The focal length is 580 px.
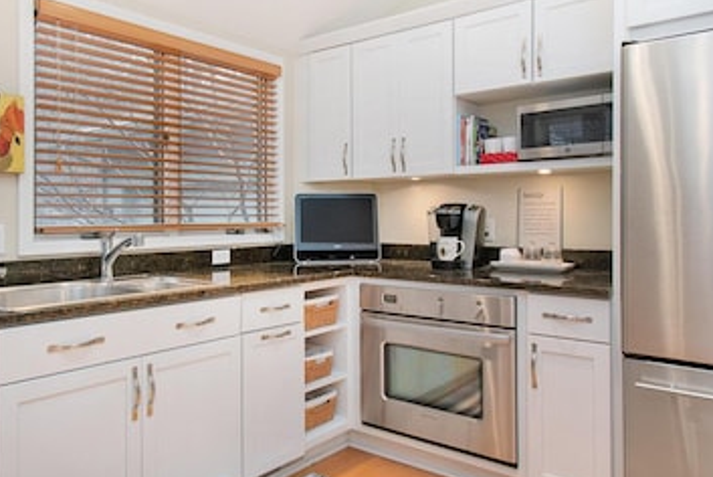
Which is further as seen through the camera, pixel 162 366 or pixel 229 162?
pixel 229 162

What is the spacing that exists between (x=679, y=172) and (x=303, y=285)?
155 cm

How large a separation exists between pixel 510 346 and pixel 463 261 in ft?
1.99

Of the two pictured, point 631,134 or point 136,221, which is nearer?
point 631,134

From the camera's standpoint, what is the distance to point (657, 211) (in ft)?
6.89

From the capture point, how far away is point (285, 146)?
138 inches

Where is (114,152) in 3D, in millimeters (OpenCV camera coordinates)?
(-1125, -400, 2578)

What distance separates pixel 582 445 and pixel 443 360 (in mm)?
641

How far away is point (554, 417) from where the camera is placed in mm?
2442

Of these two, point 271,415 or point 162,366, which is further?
point 271,415

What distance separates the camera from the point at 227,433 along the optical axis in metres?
2.34

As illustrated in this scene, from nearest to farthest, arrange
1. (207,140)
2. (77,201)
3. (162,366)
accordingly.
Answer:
(162,366), (77,201), (207,140)

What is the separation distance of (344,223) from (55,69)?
5.64 feet

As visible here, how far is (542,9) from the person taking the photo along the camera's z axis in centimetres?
265

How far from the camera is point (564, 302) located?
2.38 metres

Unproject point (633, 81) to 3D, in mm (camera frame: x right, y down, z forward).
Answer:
(987, -570, 2119)

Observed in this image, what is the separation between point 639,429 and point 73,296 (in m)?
2.21

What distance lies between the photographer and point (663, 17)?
2.07 meters

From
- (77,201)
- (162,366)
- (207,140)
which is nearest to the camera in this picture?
(162,366)

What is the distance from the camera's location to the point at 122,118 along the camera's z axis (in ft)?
8.50

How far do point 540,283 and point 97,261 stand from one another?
6.18 feet

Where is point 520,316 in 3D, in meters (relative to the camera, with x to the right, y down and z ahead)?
(0.67, 0.31, 2.51)

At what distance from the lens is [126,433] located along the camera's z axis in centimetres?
197
